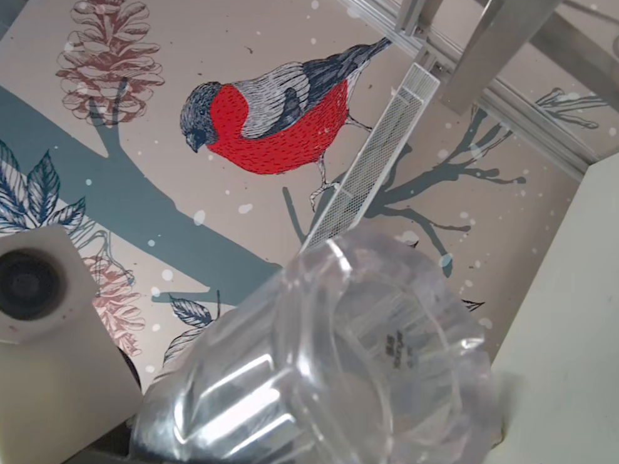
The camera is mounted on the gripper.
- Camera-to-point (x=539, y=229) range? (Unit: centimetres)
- 76.2 centimetres
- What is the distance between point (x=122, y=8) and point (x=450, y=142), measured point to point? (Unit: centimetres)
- 59.8 centimetres
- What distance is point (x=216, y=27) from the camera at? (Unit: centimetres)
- 79.7 centimetres
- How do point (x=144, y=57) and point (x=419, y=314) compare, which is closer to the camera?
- Point (x=419, y=314)
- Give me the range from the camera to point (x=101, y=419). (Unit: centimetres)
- 16.5 centimetres
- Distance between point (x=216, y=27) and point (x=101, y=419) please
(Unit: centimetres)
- 74.7 centimetres
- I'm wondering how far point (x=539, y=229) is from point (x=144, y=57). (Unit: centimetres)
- 75.8 centimetres
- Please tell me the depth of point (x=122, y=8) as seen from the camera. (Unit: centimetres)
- 79.6 centimetres
